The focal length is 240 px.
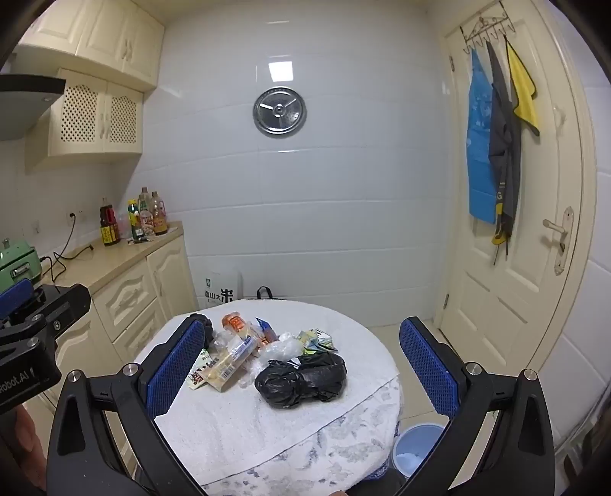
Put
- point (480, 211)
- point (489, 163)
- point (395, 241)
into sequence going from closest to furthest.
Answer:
point (489, 163), point (480, 211), point (395, 241)

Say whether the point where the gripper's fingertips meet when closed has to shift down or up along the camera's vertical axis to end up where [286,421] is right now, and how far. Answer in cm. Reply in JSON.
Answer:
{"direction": "down", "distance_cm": 23.0}

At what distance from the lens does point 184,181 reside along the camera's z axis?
47.78 inches

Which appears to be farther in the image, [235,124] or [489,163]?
[235,124]

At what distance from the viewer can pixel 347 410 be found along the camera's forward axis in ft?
1.015

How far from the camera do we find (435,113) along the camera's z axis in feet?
3.513

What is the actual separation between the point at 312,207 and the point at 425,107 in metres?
0.944

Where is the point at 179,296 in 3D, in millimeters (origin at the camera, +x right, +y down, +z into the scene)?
(-700, 265, 1227)

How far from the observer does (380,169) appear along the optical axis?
1.195 metres

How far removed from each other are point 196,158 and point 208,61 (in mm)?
633

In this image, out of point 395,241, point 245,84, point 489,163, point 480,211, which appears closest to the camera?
point 489,163

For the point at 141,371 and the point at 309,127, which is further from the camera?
the point at 309,127

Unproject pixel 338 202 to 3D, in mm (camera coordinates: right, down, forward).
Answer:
(210, -266, 1256)

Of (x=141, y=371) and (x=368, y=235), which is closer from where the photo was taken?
(x=141, y=371)

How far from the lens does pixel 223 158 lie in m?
1.180

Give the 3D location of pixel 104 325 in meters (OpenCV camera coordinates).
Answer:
(-0.730, 0.278, 0.617)

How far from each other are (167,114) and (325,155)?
98.9cm

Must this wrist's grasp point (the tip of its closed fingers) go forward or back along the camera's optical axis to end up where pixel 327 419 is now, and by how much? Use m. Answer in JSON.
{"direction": "forward", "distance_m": 0.167}

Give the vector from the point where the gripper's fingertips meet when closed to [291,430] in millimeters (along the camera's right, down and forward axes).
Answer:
(-13, 235, 151)

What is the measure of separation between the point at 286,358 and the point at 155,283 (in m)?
0.926

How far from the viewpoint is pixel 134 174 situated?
118.4 cm

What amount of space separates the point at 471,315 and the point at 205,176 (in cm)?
172.1

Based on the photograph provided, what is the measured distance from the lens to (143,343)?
838mm

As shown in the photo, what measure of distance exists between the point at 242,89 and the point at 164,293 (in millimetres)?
1188

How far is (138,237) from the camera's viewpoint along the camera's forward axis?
108.0 cm

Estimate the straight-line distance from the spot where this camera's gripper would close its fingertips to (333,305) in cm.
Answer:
138.7

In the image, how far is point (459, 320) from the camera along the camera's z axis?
3.854ft
